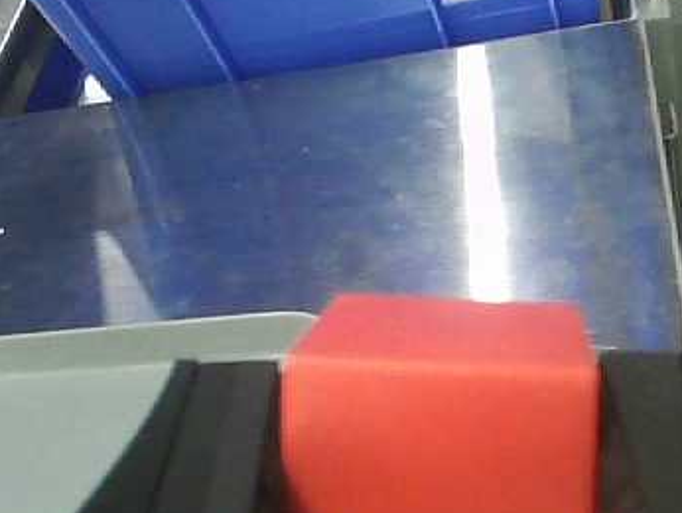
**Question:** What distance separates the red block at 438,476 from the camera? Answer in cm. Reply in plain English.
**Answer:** The distance between the lens and the red block at 438,476 is 10.7 centimetres.

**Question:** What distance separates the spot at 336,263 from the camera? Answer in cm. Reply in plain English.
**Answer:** The distance between the lens and the spot at 336,263 is 44.4 centimetres.

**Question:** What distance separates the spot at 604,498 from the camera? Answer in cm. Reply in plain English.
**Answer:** The distance between the lens and the spot at 604,498 is 10.6 centimetres.

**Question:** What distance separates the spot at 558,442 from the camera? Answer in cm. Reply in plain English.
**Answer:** The distance between the lens and the spot at 558,442 is 10.4 centimetres.

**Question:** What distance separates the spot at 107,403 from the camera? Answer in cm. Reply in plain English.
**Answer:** The distance between the lens and the spot at 107,403 is 42.6 centimetres.

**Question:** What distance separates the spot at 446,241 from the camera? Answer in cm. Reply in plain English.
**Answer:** The distance between the lens and the spot at 446,241 is 43.1 centimetres.

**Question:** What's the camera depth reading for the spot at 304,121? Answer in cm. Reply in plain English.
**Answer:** As far as I can tell, the spot at 304,121 is 52.4 centimetres from the camera.

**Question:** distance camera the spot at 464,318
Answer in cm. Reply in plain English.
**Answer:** As far as I can tell, the spot at 464,318 is 12.1 centimetres from the camera.

